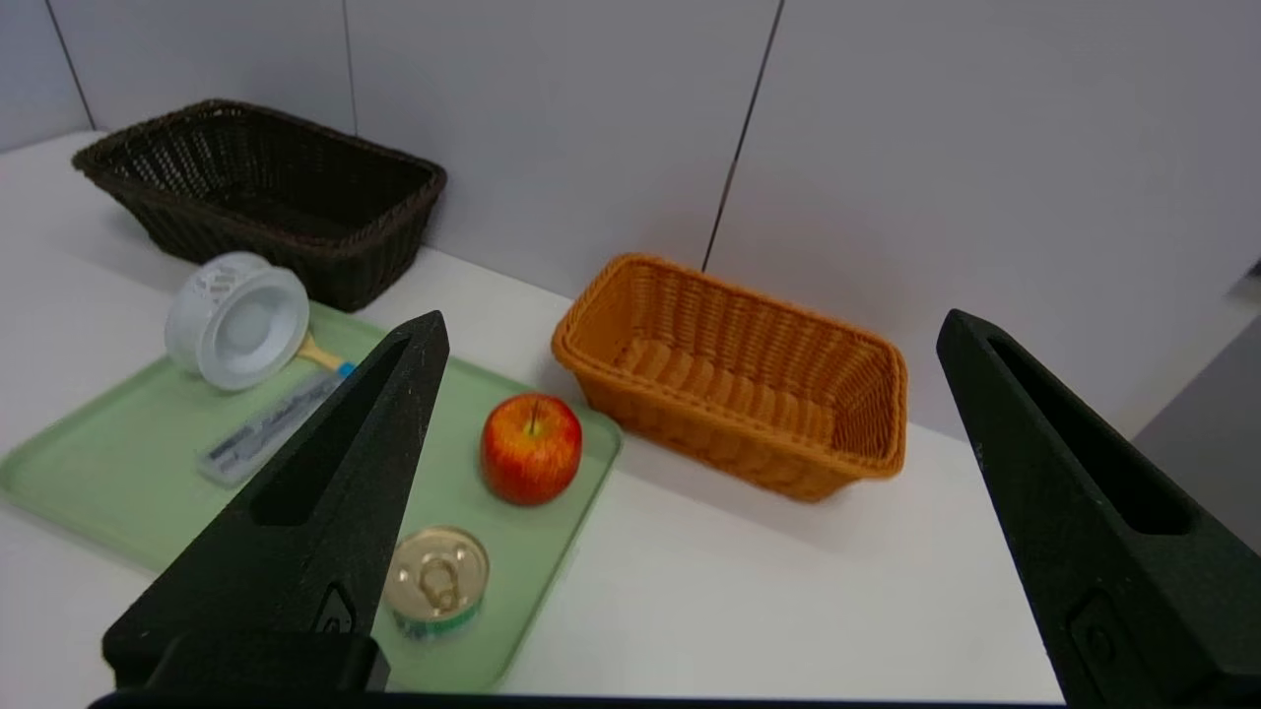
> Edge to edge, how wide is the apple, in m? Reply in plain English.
My estimate is 0.070 meters.
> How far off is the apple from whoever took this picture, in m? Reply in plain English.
Its depth is about 0.459 meters.
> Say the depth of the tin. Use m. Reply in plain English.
0.406 meters from the camera.
